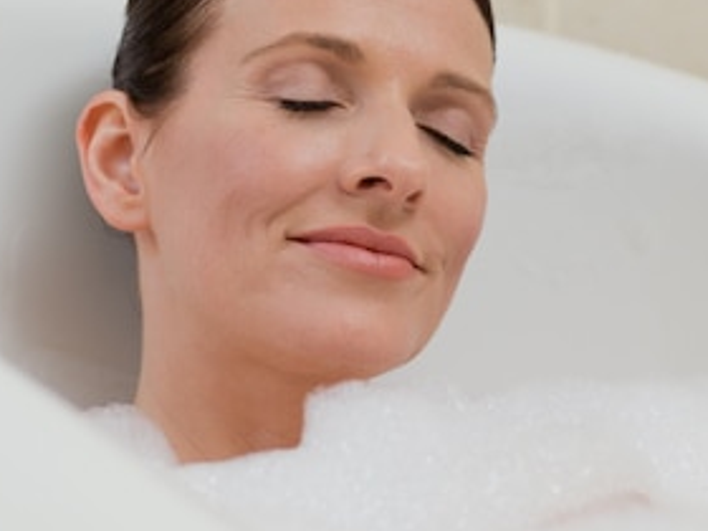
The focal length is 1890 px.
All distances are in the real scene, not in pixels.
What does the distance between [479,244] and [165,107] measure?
27cm

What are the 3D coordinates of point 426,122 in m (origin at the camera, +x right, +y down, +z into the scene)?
(0.04, -0.08, 1.03)

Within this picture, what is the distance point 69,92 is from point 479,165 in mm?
252

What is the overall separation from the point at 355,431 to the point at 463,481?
0.08 m

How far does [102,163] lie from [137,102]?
0.04m

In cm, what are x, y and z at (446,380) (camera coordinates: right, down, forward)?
(6, 7, 120)

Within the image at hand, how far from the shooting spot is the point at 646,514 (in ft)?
2.80

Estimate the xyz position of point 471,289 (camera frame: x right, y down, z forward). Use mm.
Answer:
(76, 15, 1215)

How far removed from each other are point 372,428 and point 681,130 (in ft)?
1.12

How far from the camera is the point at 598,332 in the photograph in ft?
3.94

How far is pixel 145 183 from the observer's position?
1040 mm

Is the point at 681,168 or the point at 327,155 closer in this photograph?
the point at 327,155

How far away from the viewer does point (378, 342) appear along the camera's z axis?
3.22 feet

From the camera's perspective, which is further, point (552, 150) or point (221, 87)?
point (552, 150)

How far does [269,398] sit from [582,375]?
26 cm

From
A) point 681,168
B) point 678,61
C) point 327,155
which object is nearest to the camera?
point 327,155

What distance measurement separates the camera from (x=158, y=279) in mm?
1049

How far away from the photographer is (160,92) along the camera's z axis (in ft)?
3.38

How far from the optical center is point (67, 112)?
1.13 meters

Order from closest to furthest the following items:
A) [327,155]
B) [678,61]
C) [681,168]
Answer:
1. [327,155]
2. [681,168]
3. [678,61]

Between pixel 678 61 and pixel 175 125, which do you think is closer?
pixel 175 125

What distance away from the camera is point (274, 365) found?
100cm

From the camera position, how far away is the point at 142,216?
105cm
